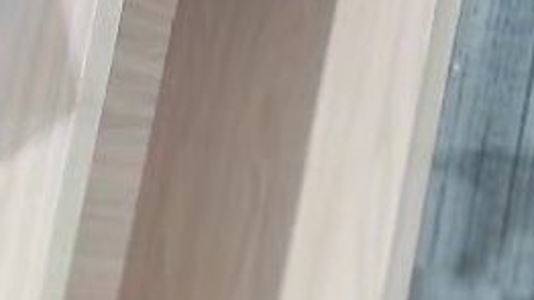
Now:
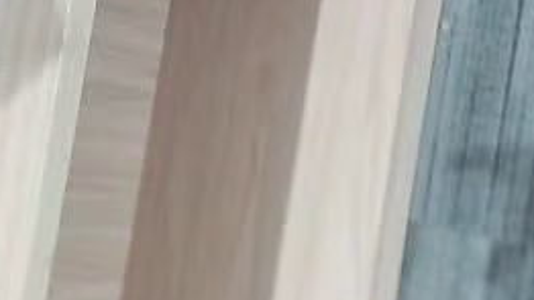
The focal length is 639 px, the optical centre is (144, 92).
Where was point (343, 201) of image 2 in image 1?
[349, 245]
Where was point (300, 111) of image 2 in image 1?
[306, 148]
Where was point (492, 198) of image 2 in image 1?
[502, 248]
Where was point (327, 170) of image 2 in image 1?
[332, 212]
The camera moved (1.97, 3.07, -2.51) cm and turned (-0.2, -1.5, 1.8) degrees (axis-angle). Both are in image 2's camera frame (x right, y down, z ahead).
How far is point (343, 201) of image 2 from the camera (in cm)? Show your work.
In image 1: (349, 245)
Lens distortion: small
Corrected for the turn = (349, 245) rotated by (0.2, 1.5, -1.8) degrees = (372, 237)
Shift in y = 237 - 201 = 36 px
Pixels from centre = 237 - 92 = 145 px
Depth = (focal length * move down - pixels from centre * move ahead) / shift = (639 * 3.07 - 145 * (-2.51)) / 36 = (1961.73 - (-363.95)) / 36 = 2325.68 / 36 = 64.6 cm
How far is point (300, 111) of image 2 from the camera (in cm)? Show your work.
In image 1: (306, 148)
Lens distortion: small
Corrected for the turn = (306, 148) rotated by (0.2, 1.5, -1.8) degrees = (326, 141)
Shift in y = 141 - 111 = 30 px
Pixels from centre = 141 - 92 = 49 px
Depth = (focal length * move down - pixels from centre * move ahead) / shift = (639 * 3.07 - 49 * (-2.51)) / 30 = (1961.73 - (-122.99)) / 30 = 2084.72 / 30 = 69.5 cm
